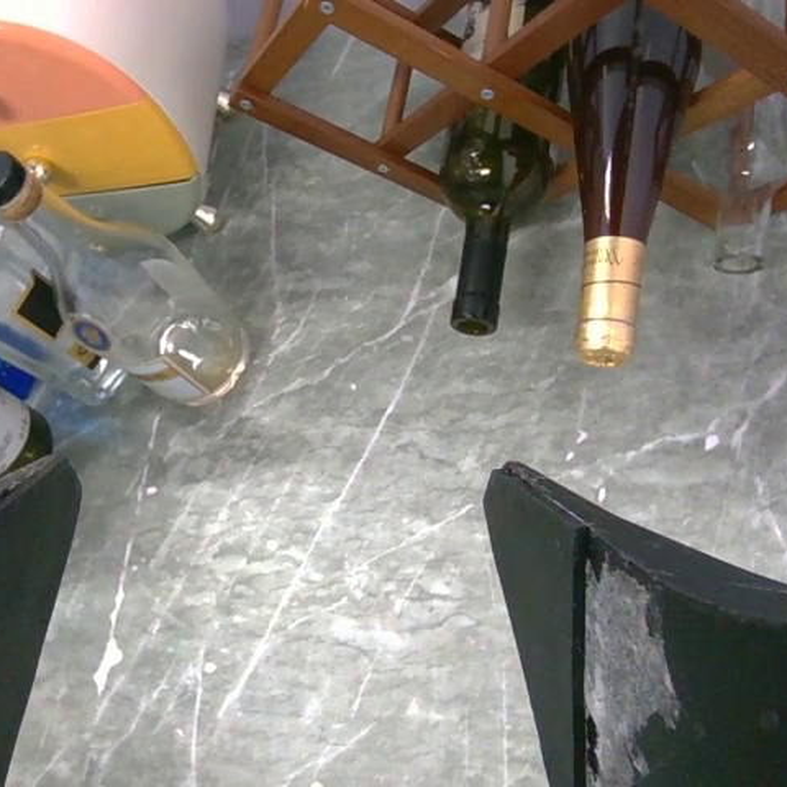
With columns numbered from the left edge, is the column shift that would bring the rack seen at (784,58) to the centre positive or negative?
negative

In a horizontally flipped, selfie-style version of this photo, is the wine bottle seen at (153,320) on the left or right?
right

